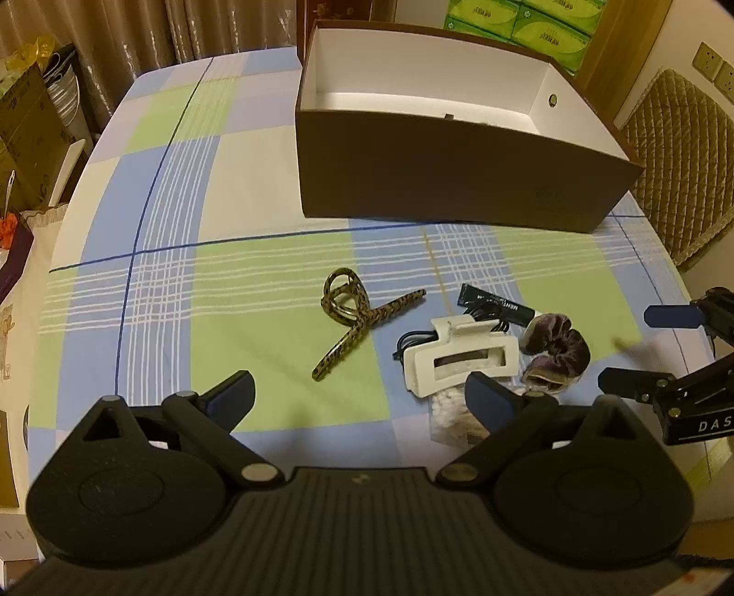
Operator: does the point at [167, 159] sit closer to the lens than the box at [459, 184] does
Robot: No
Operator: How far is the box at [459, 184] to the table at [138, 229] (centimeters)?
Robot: About 32.0 centimeters, straight-line.
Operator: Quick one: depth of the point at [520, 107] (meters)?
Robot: Estimated at 0.440 meters.
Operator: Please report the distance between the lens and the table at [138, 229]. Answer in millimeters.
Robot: That's 298 millimeters.
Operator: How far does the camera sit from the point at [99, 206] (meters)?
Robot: Roughly 0.309 meters from the viewpoint.
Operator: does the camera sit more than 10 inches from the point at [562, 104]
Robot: Yes
